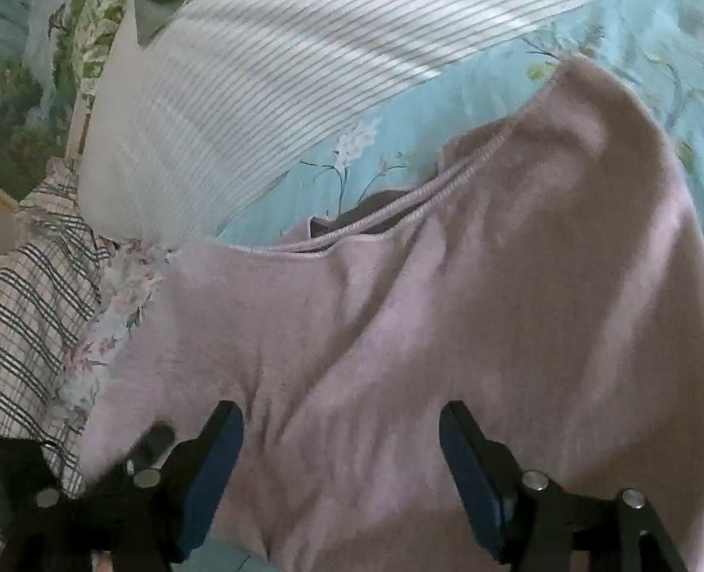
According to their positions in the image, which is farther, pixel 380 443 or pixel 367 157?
pixel 367 157

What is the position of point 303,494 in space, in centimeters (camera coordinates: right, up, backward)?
(-3.0, -13.2, -20.7)

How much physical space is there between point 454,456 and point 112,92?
614 mm

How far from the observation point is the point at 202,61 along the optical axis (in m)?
0.354

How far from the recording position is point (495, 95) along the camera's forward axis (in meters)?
0.259

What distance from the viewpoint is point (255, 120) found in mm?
421

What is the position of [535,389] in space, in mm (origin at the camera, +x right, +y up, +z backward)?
(80, -44, -142)

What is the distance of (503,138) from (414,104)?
0.170 metres

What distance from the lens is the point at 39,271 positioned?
575 mm

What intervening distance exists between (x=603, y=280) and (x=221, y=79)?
0.430 meters

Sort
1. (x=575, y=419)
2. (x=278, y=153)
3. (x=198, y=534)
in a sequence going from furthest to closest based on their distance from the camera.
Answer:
(x=278, y=153) > (x=575, y=419) > (x=198, y=534)

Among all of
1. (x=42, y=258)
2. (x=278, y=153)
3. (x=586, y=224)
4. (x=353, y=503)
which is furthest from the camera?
(x=42, y=258)

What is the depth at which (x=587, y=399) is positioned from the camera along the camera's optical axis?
0.118 meters

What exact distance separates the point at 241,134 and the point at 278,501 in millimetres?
422

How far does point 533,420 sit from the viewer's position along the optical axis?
0.445 feet

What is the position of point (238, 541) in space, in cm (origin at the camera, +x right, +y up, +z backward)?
(-8.5, -19.1, -22.0)

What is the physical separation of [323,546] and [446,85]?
0.391m

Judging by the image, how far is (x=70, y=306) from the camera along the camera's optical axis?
62.8 cm

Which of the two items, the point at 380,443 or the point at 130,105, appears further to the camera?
the point at 130,105

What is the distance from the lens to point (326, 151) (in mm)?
415

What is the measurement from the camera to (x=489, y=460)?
79 millimetres

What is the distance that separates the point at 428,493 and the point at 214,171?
1.608 ft

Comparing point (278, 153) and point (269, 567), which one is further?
point (278, 153)
